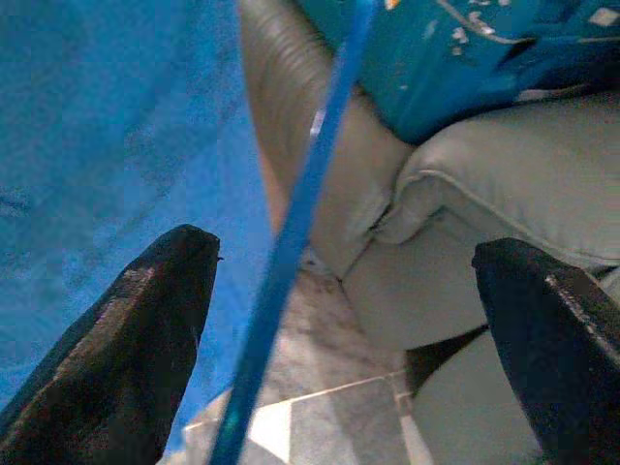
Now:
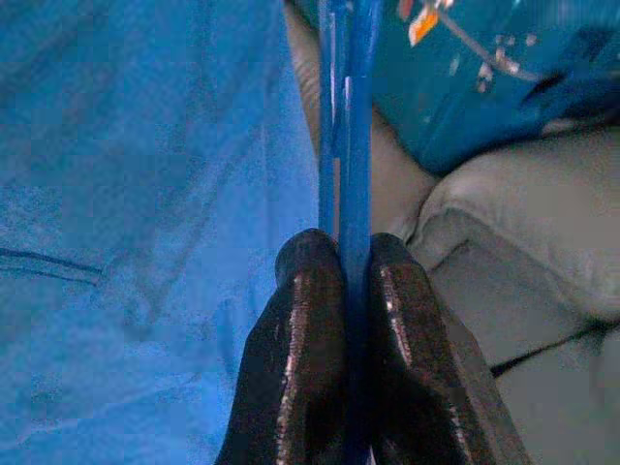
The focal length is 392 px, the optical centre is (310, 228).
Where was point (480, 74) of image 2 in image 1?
[455, 36]
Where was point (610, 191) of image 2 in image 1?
[581, 156]
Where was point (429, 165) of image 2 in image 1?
[405, 134]
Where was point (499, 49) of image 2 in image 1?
[473, 11]
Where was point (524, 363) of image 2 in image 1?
hidden
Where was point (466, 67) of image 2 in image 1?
[441, 31]
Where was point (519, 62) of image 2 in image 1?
[493, 24]
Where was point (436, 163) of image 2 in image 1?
[412, 132]
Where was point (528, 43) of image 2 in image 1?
[501, 3]
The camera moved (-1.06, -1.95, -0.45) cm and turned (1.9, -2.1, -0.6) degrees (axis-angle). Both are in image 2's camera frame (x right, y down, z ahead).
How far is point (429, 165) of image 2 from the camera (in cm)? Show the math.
In image 1: (405, 134)
Lens distortion: small
Without the rotation = (405, 134) rotated by (-1.9, 2.1, 0.6) degrees = (421, 148)
Disparity in y = 148 − 165 = -17 px
Pixels from centre = 148 − 228 = -80 px
Depth = (focal length × move down − pixels from centre × move ahead) / disparity = (392 × (-1.95) − (-80) × (-0.45)) / (-17) = (-764.4 − 36) / (-17) = -800.4 / (-17) = 47.1 cm
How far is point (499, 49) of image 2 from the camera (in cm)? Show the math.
In image 1: (473, 11)
Lens distortion: small
Without the rotation = (473, 11) rotated by (-1.9, 2.1, 0.6) degrees = (489, 26)
Disparity in y = 26 − 49 = -23 px
Pixels from centre = 26 − 228 = -202 px
Depth = (focal length × move down − pixels from centre × move ahead) / disparity = (392 × (-1.95) − (-202) × (-0.45)) / (-23) = (-764.4 − 90.9) / (-23) = -855.3 / (-23) = 37.2 cm
